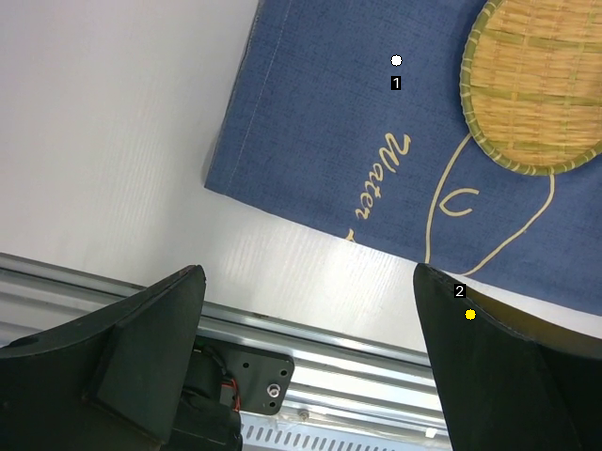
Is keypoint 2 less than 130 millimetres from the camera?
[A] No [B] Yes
B
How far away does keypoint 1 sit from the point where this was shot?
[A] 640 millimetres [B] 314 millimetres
B
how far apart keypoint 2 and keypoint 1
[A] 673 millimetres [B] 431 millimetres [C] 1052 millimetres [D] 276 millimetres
D
